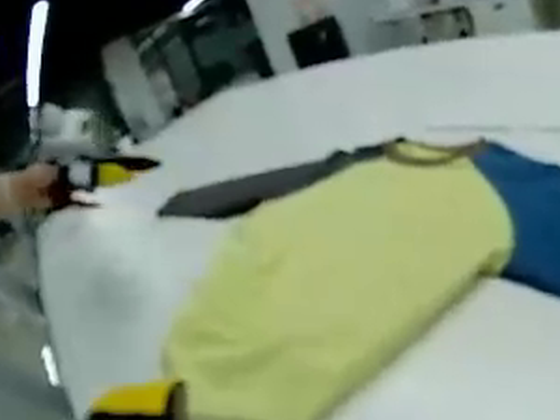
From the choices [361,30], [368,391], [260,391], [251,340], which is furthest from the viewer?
[361,30]

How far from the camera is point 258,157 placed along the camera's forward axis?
730 mm

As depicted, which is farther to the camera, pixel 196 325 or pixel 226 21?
pixel 226 21

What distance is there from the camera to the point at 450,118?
20.32 inches

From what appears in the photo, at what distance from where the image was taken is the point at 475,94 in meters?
0.562

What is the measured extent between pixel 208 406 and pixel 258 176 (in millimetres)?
431

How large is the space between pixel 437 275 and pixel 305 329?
10.8 centimetres

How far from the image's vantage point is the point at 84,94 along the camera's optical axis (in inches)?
205.65

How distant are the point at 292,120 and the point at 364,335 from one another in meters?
0.673

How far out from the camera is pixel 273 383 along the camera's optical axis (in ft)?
0.840

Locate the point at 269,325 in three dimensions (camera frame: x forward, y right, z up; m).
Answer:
(0.305, -0.011, -0.091)

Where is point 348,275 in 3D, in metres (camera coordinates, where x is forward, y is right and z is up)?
(0.323, 0.056, -0.055)

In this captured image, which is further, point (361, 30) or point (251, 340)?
point (361, 30)

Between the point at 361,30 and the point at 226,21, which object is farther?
the point at 226,21

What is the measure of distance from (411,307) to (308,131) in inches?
21.05

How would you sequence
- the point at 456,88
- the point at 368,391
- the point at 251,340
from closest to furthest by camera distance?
the point at 368,391, the point at 251,340, the point at 456,88

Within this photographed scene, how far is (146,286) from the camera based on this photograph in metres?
0.499

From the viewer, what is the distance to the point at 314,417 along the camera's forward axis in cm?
22.5

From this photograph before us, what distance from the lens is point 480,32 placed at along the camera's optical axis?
79.36 inches

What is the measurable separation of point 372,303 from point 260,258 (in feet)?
0.527

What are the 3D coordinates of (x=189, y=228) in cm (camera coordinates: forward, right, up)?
(59.0, -14.0, -2.8)

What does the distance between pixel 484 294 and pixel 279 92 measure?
1.123 m

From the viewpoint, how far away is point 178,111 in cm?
580.4
